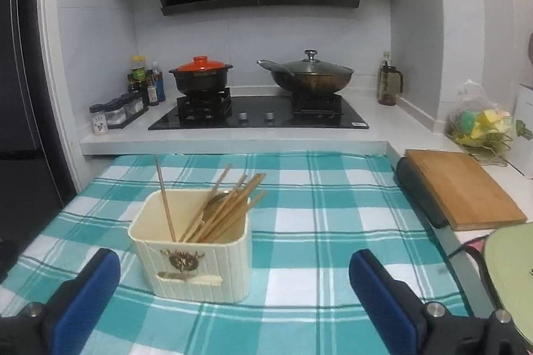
- Nudging the wooden board at (470, 198) so it sits nearer the image's vertical centre line means moving it which way, right or left?
- left
- Ignoring the half of the frame that the part of the wooden board at (470, 198) is missing from, which half remains to look at, left or right?
- right
